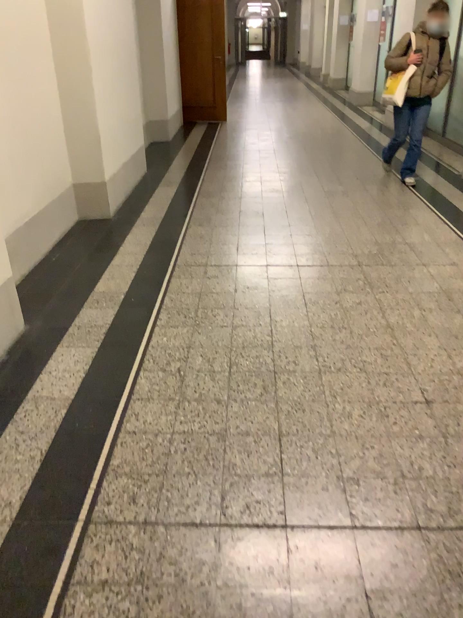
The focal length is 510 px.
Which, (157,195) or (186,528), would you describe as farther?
(157,195)

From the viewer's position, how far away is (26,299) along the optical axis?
290 cm

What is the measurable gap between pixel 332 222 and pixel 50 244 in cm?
216

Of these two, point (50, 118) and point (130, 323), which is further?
point (50, 118)

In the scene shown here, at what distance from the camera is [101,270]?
3.27 m

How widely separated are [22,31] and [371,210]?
290cm

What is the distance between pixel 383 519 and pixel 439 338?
47.6 inches

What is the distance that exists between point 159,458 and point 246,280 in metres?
1.54

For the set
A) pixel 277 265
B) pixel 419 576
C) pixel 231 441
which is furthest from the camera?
pixel 277 265

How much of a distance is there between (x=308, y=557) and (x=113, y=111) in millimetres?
4146

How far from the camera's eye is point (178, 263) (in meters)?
3.37

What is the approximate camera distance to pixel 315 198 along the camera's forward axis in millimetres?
4660

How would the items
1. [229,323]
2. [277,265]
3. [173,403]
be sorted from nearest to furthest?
[173,403], [229,323], [277,265]

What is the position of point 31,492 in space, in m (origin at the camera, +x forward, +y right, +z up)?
(1.68, -0.65, -0.62)

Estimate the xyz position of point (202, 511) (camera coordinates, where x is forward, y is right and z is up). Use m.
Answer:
(1.61, -0.09, -0.66)

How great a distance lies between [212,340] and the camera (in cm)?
251

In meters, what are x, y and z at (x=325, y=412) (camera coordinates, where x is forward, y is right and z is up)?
(2.03, 0.38, -0.44)

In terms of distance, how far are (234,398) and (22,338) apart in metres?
1.16

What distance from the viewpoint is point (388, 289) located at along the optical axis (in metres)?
3.02

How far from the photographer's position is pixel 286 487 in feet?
5.55

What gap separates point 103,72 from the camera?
13.5ft

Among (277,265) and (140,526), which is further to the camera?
(277,265)

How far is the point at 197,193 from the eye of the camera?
4770 millimetres
